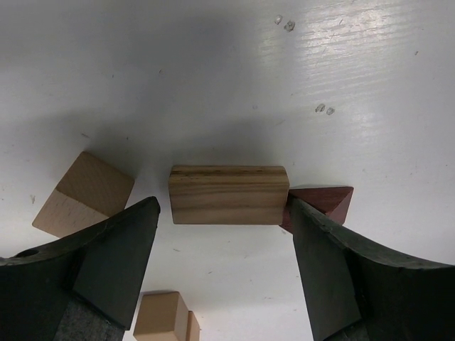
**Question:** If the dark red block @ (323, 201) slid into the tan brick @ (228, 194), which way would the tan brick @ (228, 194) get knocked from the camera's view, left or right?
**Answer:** Left.

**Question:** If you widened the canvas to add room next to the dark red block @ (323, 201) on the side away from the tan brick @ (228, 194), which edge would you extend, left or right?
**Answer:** Right.

